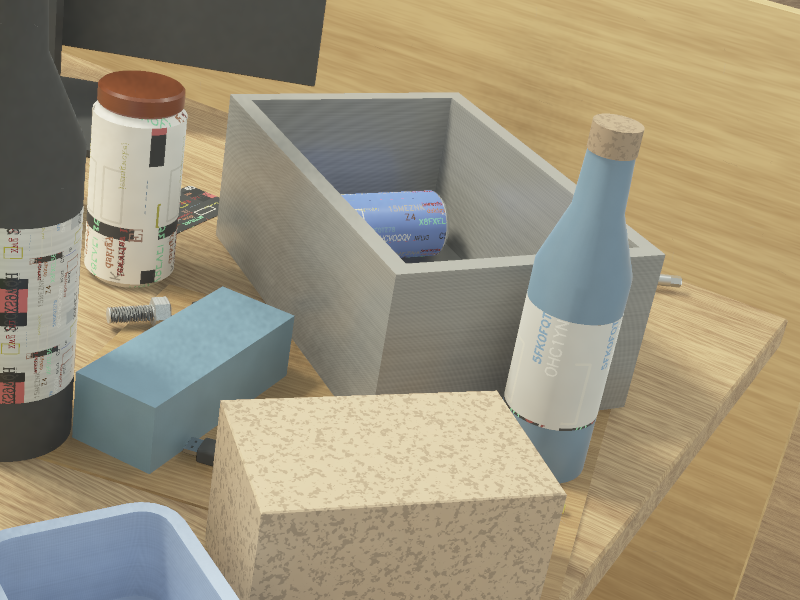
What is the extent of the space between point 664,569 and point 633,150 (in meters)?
0.814

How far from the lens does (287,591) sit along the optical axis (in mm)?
668

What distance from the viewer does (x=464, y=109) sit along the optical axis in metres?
1.108

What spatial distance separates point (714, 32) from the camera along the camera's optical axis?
1.263 meters

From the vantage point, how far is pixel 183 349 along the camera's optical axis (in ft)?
2.785

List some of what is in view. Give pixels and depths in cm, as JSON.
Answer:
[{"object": "bolt", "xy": [141, 312], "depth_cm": 95.0}, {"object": "jar", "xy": [135, 178], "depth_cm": 96.3}]

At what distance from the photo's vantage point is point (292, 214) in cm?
95.8

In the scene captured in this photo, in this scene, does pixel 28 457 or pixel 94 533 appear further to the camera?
pixel 28 457

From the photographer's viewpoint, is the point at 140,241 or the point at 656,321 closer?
the point at 140,241

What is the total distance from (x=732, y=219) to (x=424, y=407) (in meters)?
0.661

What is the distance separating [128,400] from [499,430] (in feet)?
0.718

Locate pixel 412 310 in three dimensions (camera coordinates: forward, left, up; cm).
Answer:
(83.9, -0.8, -0.6)

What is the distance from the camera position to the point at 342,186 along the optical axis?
112.1cm

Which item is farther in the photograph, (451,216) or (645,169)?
(645,169)

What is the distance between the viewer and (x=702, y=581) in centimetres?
146.7

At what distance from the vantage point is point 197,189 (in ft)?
3.877

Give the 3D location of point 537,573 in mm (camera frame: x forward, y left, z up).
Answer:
(714, -72, -142)

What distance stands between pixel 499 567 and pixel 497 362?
211mm
